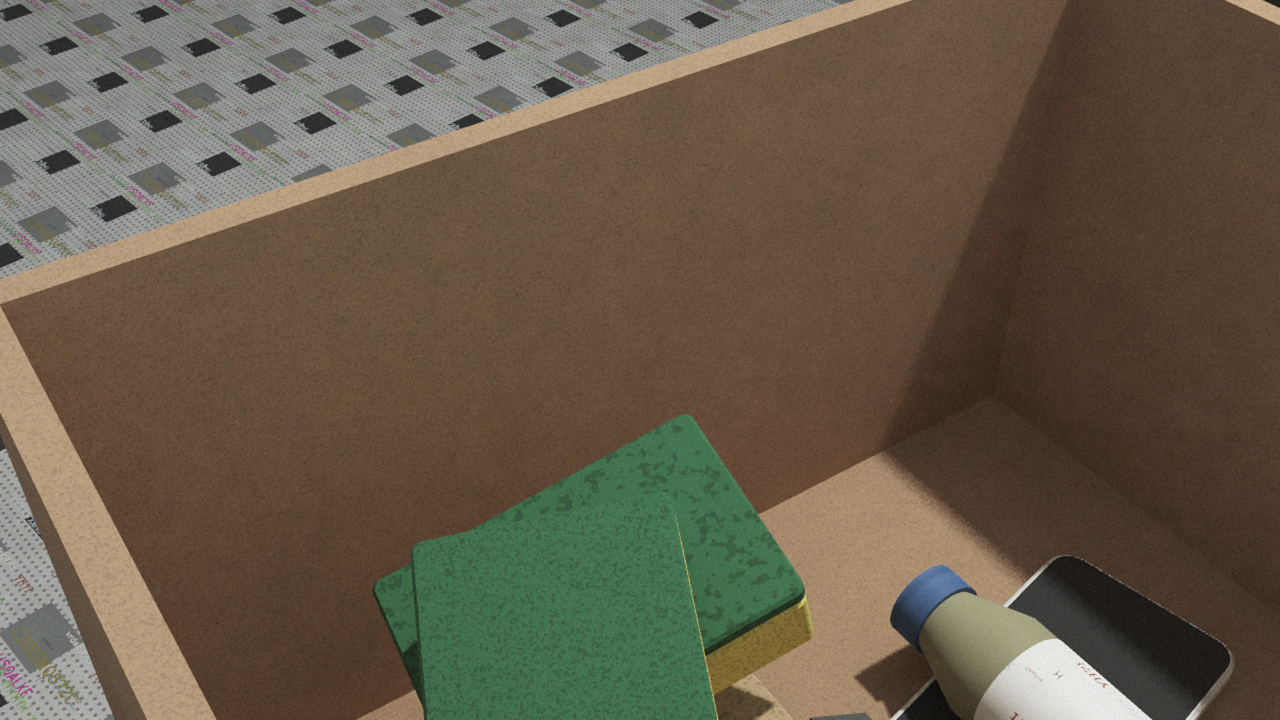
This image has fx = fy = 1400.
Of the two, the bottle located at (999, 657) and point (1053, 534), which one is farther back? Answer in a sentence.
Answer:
Measured from the camera, the farther of the bottle located at (999, 657) and point (1053, 534) is point (1053, 534).
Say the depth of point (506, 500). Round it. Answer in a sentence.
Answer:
The estimated depth of point (506, 500) from the camera is 49 centimeters.
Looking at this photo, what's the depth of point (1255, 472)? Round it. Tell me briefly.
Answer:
The depth of point (1255, 472) is 53 centimeters.
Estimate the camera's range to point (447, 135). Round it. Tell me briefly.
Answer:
Point (447, 135) appears at a camera distance of 40 centimeters.
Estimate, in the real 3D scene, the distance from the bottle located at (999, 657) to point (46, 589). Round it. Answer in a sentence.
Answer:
Taking depth into account, the bottle located at (999, 657) and point (46, 589) are 119 centimeters apart.
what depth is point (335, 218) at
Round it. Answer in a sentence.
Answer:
Relative to the camera, point (335, 218) sits at a depth of 38 centimeters.
